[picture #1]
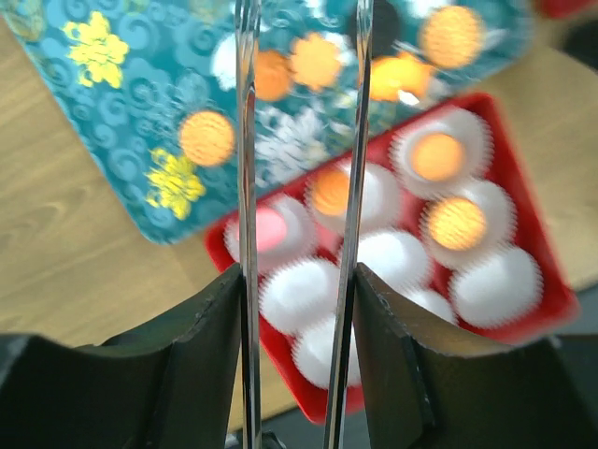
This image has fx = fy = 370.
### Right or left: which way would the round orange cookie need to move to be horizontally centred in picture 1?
right

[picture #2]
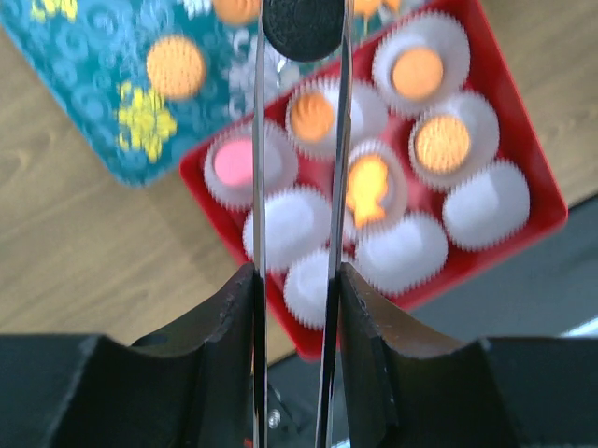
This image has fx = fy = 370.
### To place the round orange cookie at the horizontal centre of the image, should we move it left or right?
left

